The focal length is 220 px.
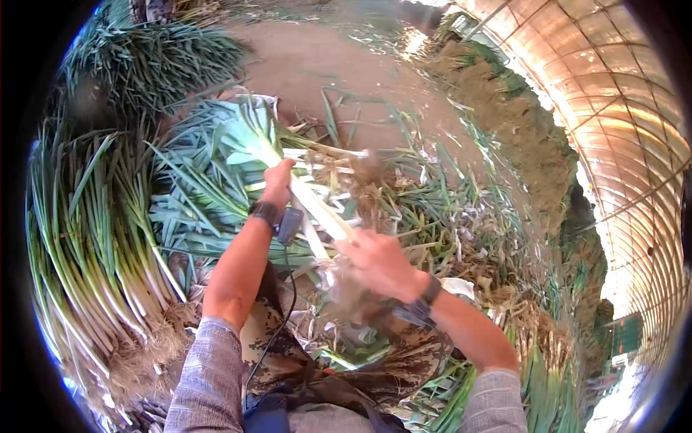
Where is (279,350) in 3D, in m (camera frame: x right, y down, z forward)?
(-0.174, 0.276, 0.388)

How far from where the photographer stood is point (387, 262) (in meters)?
0.345

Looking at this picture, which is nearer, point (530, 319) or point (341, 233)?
point (341, 233)

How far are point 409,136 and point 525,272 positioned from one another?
1.677m

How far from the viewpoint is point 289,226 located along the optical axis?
382mm

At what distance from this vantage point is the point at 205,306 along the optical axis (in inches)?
9.57

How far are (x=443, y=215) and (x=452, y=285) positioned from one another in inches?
25.62

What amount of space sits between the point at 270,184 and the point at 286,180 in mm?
38

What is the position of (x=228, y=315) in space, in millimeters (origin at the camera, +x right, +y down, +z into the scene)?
(-182, 130, 243)

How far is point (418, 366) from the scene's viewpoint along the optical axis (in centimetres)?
47.8

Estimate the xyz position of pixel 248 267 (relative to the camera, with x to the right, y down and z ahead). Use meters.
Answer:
(-0.176, 0.074, 0.310)

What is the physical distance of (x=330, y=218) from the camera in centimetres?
40.2

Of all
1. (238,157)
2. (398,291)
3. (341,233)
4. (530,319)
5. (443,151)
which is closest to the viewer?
(398,291)

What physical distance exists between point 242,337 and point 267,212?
0.249 m

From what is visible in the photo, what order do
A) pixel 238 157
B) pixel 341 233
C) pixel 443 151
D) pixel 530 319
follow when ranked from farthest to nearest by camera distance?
1. pixel 443 151
2. pixel 530 319
3. pixel 238 157
4. pixel 341 233

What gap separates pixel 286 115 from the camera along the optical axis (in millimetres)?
1101

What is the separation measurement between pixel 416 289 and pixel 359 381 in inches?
13.28

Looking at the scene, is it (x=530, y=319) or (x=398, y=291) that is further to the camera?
(x=530, y=319)

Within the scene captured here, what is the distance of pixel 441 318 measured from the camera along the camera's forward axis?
329 millimetres

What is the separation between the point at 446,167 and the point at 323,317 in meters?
1.423

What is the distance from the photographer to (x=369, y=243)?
36.2 cm

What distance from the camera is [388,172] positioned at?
131.6cm
